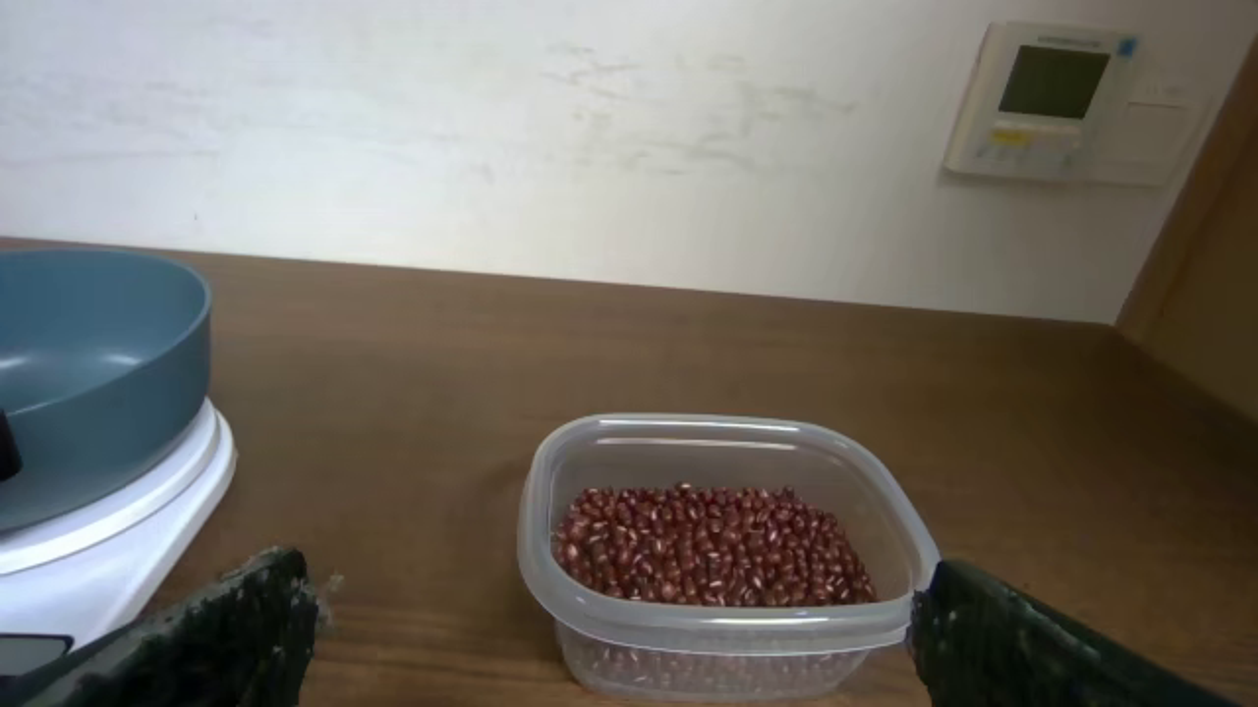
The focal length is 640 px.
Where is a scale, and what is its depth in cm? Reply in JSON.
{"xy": [85, 560], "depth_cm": 26.2}
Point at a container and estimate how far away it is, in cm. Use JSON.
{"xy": [657, 651], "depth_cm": 23.0}
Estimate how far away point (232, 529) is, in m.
0.314
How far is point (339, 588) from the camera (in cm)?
29.0
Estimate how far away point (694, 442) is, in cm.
30.2
